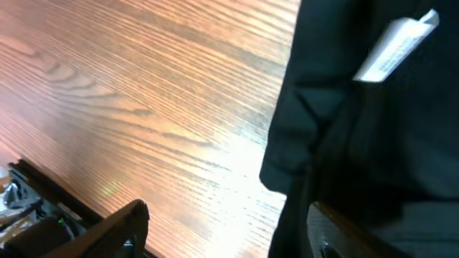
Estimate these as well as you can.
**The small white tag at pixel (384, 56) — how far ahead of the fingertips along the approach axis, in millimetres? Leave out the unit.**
75

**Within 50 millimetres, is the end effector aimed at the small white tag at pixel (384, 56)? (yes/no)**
no

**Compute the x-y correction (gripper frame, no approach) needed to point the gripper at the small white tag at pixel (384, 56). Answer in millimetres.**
right by 96 and up by 53

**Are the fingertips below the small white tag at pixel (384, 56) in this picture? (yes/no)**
yes

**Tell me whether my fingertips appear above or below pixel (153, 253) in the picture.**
above

